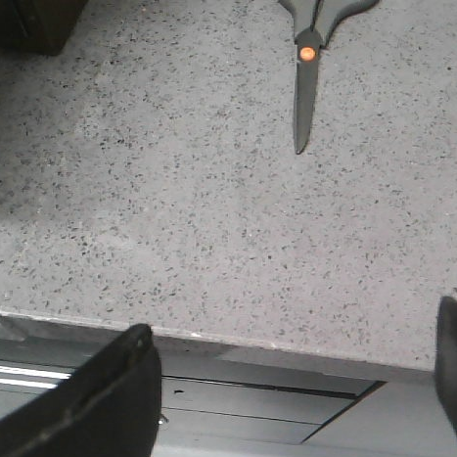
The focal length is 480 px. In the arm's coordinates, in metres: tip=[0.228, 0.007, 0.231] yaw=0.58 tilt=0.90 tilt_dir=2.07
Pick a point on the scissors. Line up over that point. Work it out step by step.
Scissors: at (306, 60)
Going straight down, the gripper lands at: (280, 430)
Error right in the picture ≈ 0.018 m
Error up in the picture ≈ 0.233 m
Picture right, in the arm's axes = (cos(yaw), sin(yaw)) = (cos(0.58), sin(0.58)) = (0.836, 0.548)
Picture up, in the arm's axes = (-sin(yaw), cos(yaw)) = (-0.548, 0.836)
Move = error right × picture right + error up × picture up = 0.018 × (0.836, 0.548) + 0.233 × (-0.548, 0.836) = (-0.113, 0.205) m
Goal = tip + move = (0.228, 0.007) + (-0.113, 0.205) = (0.115, 0.212) m
Distance to move = √((-0.113)² + 0.205²) = 0.234 m
Lined up before the move (within 0.02 m)? 0.234 ≥ 0.02, so no
